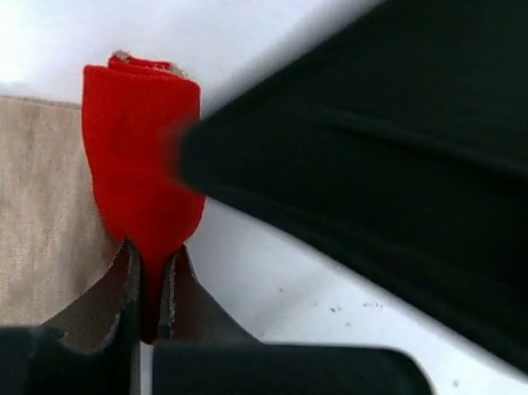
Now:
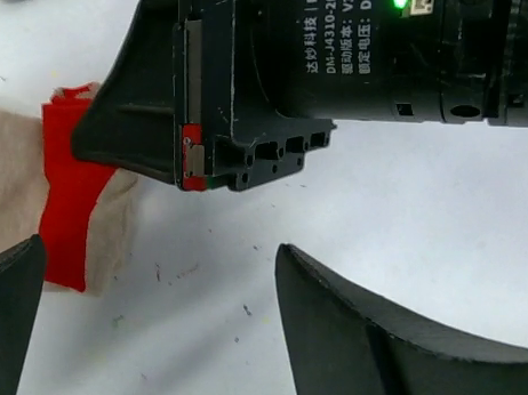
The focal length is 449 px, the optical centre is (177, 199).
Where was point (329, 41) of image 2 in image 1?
moved
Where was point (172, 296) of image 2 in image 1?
hidden
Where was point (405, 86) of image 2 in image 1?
moved
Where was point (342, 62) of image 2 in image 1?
moved
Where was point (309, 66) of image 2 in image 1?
moved
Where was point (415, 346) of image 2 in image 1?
on the gripper
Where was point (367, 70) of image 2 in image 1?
moved
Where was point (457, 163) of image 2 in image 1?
out of view
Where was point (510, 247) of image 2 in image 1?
out of view
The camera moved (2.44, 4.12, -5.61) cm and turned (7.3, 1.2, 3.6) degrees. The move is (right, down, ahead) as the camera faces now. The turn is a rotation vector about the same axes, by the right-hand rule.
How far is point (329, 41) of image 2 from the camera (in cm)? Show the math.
In image 1: it moved, so can't triangulate
Estimated depth ≈ 10.9 cm
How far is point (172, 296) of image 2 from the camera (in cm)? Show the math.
In image 1: hidden, so can't triangulate
Estimated depth ≈ 22.5 cm
